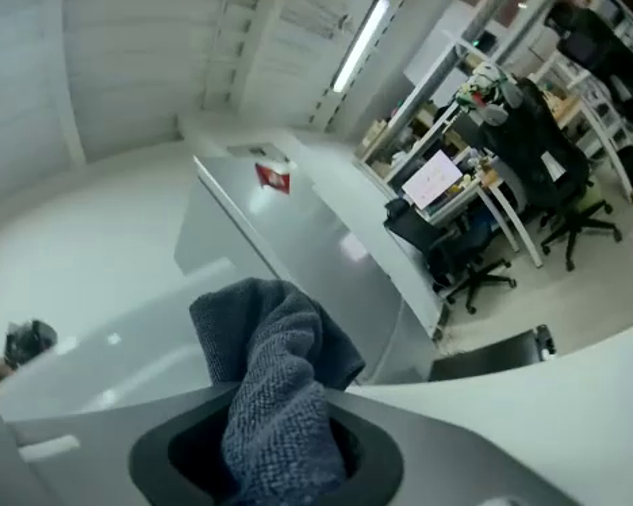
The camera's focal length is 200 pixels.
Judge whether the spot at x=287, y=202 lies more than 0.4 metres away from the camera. yes
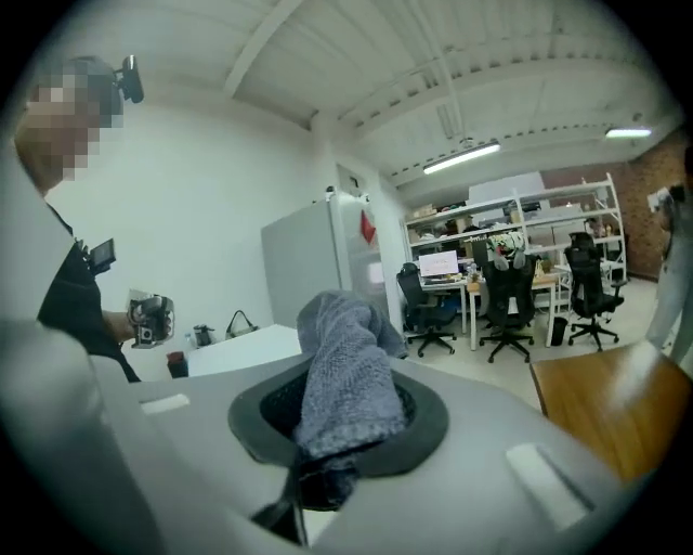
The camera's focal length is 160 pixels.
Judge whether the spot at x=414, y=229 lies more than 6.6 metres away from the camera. no
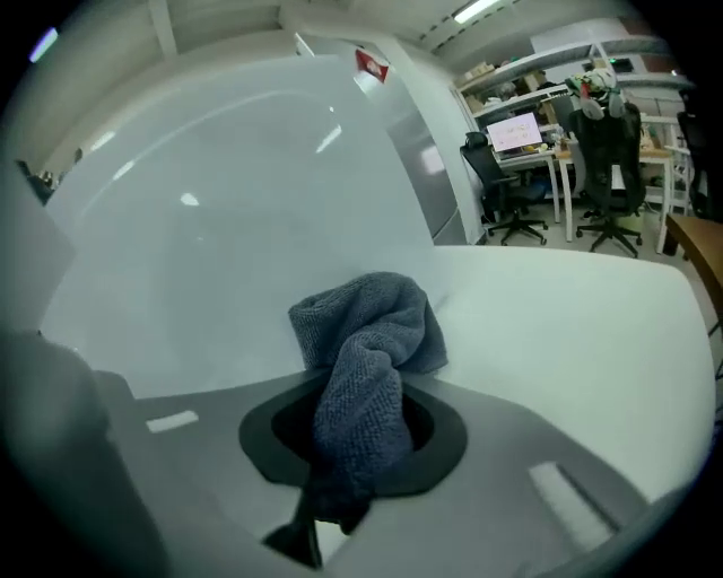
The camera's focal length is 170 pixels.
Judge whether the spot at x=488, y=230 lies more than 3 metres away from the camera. no
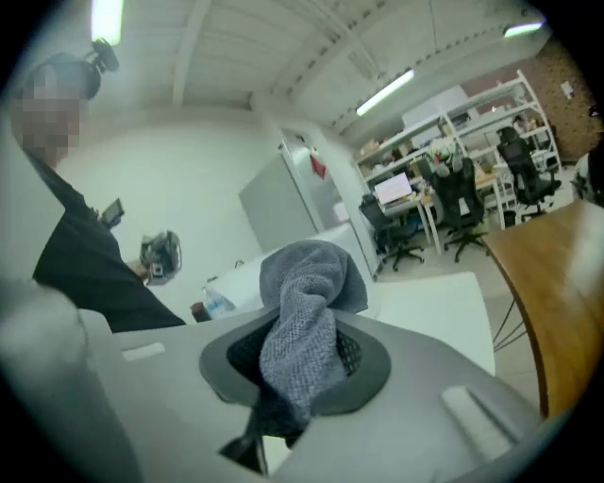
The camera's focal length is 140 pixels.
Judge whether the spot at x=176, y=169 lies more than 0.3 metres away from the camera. yes
